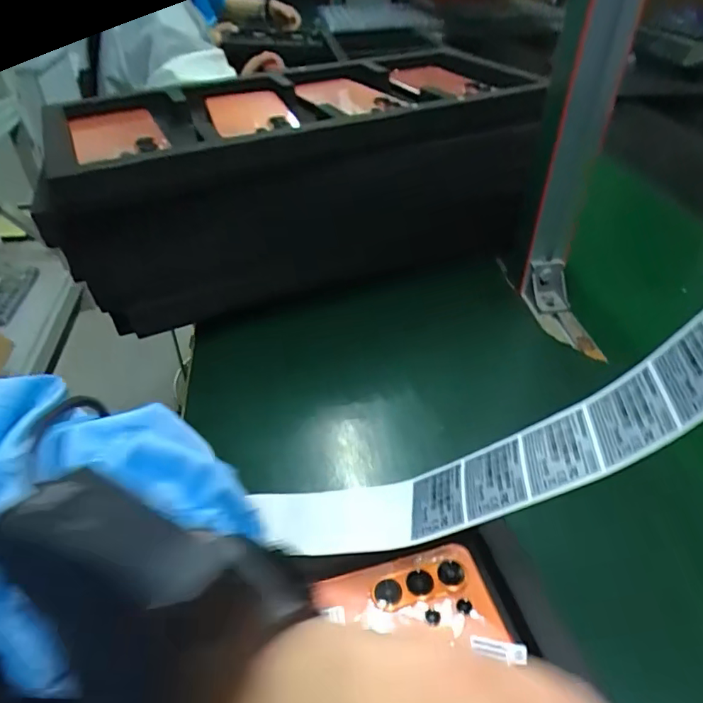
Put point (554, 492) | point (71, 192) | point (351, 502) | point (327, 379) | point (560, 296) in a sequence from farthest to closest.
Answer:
point (327, 379)
point (560, 296)
point (71, 192)
point (351, 502)
point (554, 492)

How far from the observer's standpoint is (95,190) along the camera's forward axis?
1.294ft

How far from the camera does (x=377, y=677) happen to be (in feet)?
0.420

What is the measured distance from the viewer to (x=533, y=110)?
1.649 feet

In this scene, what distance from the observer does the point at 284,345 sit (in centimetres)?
57.8

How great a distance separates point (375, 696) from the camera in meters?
0.124

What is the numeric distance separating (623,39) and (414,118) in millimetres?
177

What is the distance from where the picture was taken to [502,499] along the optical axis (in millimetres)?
262

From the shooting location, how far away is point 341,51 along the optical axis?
1164 mm

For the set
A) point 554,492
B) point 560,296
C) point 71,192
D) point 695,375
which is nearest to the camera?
point 695,375

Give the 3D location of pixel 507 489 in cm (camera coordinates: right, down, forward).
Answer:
(7.9, 7.0, 26.3)

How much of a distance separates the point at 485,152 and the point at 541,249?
115 mm

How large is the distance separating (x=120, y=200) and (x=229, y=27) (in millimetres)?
963

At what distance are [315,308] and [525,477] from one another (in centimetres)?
33.0

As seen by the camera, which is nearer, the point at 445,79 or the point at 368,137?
the point at 368,137

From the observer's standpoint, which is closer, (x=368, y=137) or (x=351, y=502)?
(x=351, y=502)

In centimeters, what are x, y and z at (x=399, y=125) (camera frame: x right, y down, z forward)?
(4.2, -20.0, 46.0)

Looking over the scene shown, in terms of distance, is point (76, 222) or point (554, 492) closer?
point (554, 492)

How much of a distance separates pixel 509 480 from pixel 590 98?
1.178 ft

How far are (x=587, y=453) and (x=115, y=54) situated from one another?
2.960ft

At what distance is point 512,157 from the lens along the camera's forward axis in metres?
0.529

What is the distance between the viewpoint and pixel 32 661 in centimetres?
17.0

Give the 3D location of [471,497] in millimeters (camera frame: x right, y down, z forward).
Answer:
(64, 77, 276)
